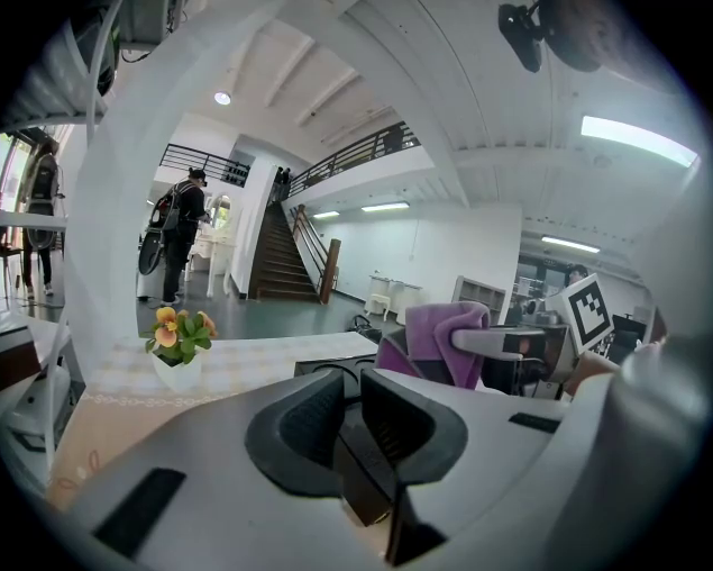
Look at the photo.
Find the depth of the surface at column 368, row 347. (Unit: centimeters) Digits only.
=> 60.6
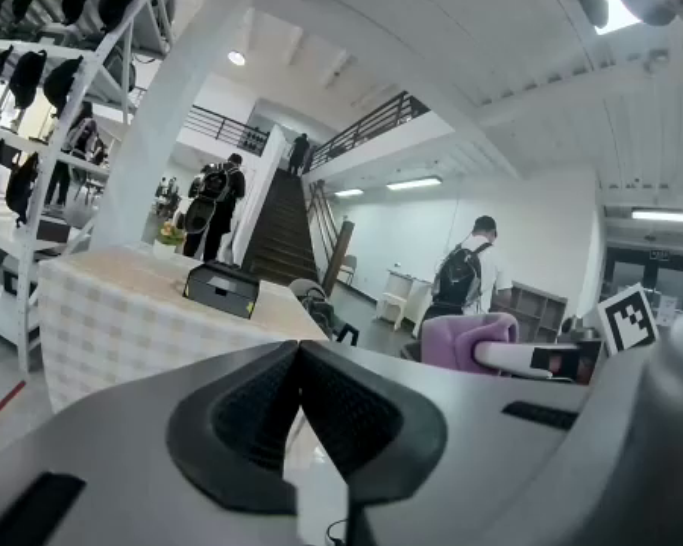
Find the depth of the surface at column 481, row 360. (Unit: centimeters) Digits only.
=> 22.9
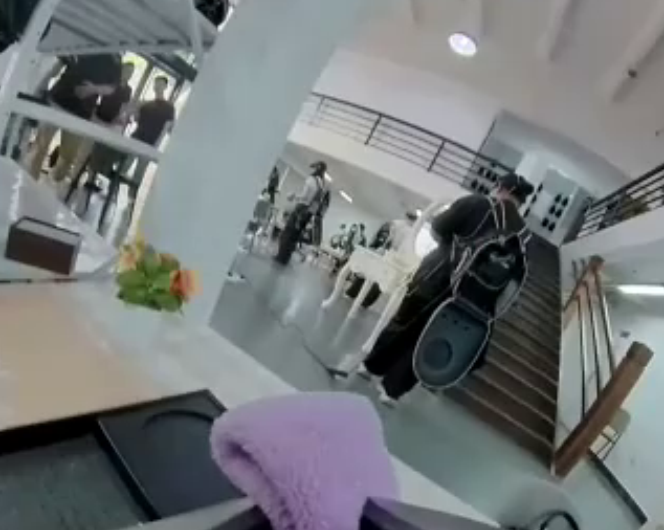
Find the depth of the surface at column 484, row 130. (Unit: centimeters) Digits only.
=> 535.1
